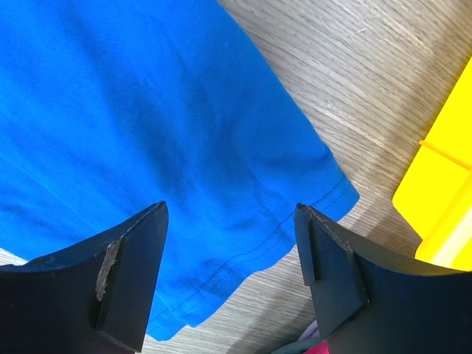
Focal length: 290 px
Q1. To avoid a collision with the yellow bin at 433,195, should the gripper sidestep left or right?
A1. left

Q2. To reach the yellow bin at 433,195, does the blue cloth at 138,103 need to go left or right, judging by the image?
A2. right

Q3. Starting at the yellow bin at 433,195 in the picture, would you move down or up to reach the blue cloth at 138,103?
A3. up

